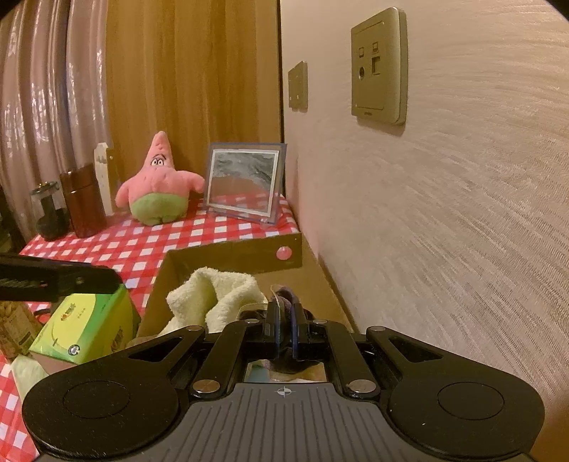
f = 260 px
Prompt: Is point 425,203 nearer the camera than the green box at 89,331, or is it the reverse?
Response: point 425,203

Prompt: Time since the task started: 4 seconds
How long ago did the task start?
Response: 4 seconds ago

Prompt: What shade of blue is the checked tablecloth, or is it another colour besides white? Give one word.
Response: Red

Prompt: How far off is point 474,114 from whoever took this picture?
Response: 85 mm

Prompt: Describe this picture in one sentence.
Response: A black gripper reaches toward an open cardboard box holding cloth-like items, on a table with a red and white checked cover, with a pink plush toy and a framed panel behind it.

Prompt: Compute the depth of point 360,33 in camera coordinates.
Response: 158 mm

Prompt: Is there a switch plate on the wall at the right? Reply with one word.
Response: Yes

